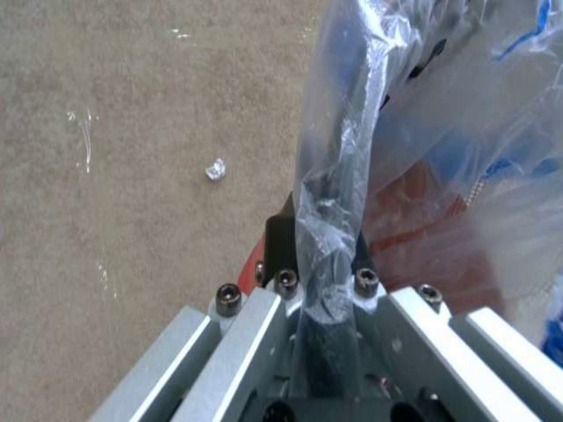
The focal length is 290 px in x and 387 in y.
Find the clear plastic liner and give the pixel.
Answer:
(411, 118)

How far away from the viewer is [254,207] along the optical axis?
51.9 centimetres

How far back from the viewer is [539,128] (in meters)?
0.156

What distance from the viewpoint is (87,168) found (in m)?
0.429

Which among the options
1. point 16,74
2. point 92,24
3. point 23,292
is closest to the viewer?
point 23,292

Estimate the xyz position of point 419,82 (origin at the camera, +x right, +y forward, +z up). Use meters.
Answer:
(0.069, 0.145, 0.049)

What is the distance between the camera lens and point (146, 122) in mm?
485

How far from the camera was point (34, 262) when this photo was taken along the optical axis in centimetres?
37.4

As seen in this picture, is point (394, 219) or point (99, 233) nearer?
point (394, 219)

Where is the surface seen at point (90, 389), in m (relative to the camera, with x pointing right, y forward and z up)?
(-0.245, 0.359, -0.170)

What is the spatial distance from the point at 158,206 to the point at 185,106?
0.154 meters

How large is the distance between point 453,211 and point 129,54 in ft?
1.789

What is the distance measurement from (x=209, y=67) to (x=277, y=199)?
241 mm

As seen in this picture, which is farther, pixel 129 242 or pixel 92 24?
pixel 92 24

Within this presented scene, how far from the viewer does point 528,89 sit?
0.486ft

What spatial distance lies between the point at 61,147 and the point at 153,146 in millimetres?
127

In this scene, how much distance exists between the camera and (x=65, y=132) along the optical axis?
1.415ft

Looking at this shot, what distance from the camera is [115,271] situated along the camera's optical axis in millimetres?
407
